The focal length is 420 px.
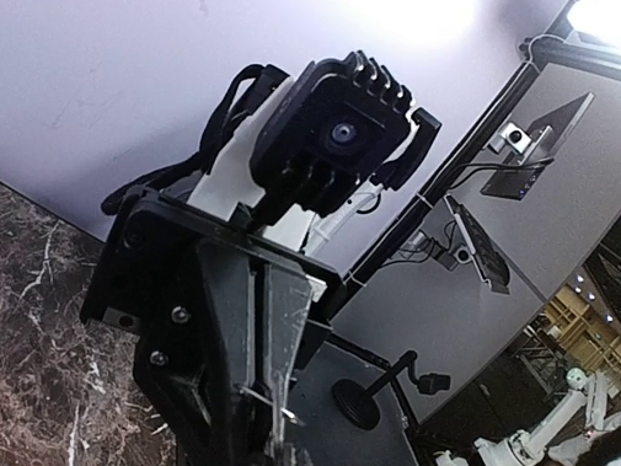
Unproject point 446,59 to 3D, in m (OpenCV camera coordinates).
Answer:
(0.244, -0.302, 0.676)

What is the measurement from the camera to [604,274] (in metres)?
5.664

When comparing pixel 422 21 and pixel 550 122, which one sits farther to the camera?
pixel 550 122

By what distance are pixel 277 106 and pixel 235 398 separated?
96 millimetres

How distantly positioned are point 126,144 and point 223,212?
1.799ft

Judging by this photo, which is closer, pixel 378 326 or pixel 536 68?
pixel 536 68

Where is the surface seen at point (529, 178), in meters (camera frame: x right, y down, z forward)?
(0.344, -0.085, 0.600)

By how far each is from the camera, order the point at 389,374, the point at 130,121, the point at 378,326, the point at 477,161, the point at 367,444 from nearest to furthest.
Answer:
the point at 130,121 → the point at 367,444 → the point at 389,374 → the point at 477,161 → the point at 378,326

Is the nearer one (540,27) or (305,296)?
(305,296)

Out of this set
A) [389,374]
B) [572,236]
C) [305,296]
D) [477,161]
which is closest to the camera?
[305,296]

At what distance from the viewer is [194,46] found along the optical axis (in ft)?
1.918

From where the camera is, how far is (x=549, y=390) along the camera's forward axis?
5632 millimetres

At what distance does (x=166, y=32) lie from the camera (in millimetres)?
565

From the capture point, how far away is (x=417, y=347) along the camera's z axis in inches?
48.97

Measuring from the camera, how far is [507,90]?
2.346 feet

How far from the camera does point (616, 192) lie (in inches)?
48.16

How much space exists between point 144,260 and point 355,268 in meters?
0.705

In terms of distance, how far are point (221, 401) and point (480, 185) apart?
3.324 ft

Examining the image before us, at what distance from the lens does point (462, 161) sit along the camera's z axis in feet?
2.474

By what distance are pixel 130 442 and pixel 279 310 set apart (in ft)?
1.137

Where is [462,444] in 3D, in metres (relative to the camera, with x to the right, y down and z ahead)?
(0.371, 0.492, 0.871)

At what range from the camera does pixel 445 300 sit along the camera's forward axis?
1.195 meters

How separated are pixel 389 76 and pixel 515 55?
0.737m
